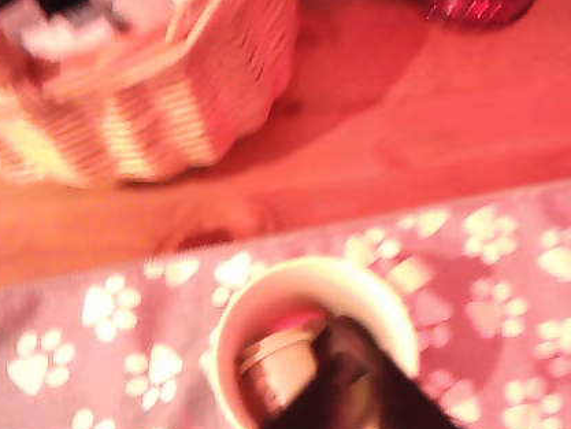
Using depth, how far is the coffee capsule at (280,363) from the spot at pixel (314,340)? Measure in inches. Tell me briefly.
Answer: That's roughly 0.8 inches.
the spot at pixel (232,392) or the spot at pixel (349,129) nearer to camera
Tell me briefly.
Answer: Going with the spot at pixel (232,392).
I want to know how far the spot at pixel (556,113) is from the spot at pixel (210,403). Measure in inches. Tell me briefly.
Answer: They're about 10.8 inches apart.
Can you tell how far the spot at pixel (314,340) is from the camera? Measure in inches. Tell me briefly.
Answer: 11.9 inches.
